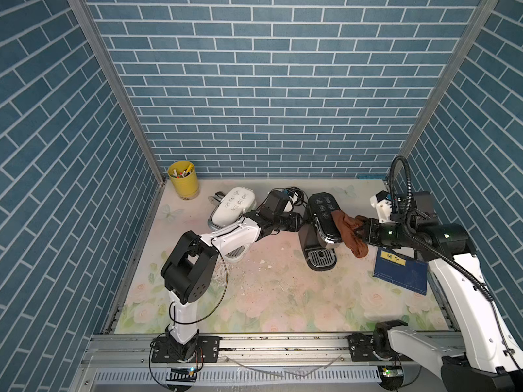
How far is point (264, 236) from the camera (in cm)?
68.9
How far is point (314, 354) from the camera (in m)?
0.75
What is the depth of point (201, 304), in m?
0.84
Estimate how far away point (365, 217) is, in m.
0.74
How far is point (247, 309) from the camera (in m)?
0.83
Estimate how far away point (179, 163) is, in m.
1.08
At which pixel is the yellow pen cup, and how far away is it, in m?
(183, 176), 1.039 m
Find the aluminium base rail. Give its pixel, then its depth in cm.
(301, 360), 74.5 cm
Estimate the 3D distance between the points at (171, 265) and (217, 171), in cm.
79.1
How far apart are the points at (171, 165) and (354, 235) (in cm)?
81.2
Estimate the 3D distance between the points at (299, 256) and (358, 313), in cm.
28.1
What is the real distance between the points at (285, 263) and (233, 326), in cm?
28.8
